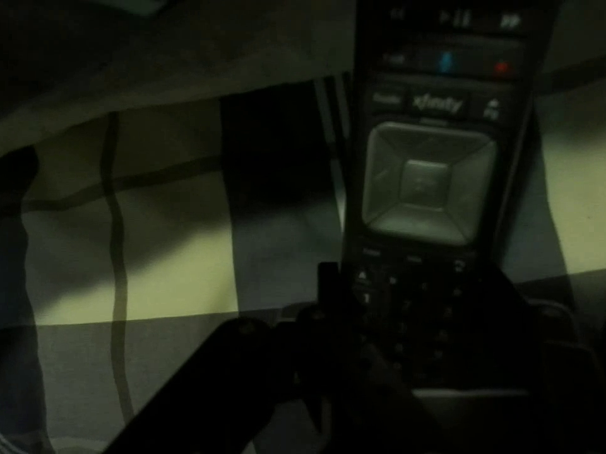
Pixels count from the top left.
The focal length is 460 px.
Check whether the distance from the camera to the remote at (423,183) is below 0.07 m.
No
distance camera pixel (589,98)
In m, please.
0.180 m
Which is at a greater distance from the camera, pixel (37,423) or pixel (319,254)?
Pixel (37,423)
